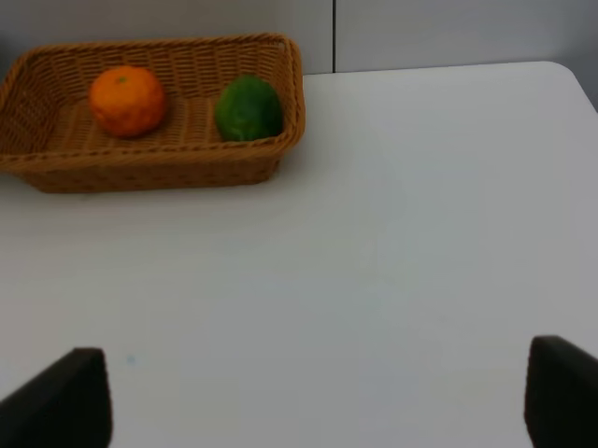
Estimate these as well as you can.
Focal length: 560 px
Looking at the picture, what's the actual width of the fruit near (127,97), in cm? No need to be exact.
Approx. 7 centimeters

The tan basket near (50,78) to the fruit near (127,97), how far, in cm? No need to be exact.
Approx. 13 centimeters

